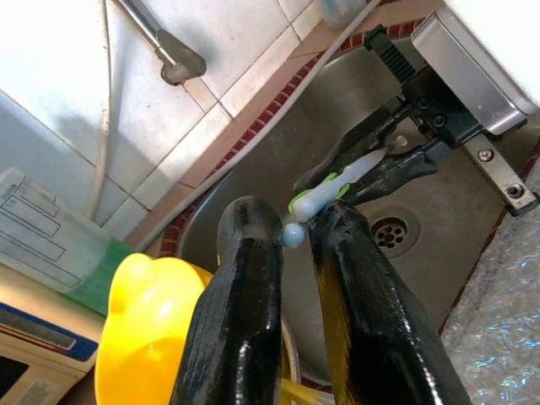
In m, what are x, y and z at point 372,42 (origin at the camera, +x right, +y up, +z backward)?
(0.052, 0.083, -0.176)

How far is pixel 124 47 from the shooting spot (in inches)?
17.10

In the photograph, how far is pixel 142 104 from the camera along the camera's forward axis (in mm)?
463

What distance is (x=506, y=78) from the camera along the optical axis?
0.108 m

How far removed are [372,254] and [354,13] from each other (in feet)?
1.784

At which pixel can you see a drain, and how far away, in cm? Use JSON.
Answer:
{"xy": [389, 233], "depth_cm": 45.3}

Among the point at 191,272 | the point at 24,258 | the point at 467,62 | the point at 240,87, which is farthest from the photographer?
the point at 240,87

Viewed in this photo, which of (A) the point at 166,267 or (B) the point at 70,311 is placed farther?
(B) the point at 70,311

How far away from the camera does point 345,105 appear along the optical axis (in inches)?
21.33

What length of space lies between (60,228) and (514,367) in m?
0.301

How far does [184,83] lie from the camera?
49.3 cm

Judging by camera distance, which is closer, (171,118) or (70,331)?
(70,331)

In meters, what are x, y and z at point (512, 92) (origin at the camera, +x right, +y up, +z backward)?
(0.079, 0.037, -0.112)

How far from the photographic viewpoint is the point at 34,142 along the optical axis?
0.401 meters

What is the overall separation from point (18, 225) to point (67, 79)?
0.234 metres

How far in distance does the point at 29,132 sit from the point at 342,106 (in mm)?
425

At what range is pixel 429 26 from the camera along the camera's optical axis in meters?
0.116

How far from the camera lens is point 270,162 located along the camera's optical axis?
49.6cm
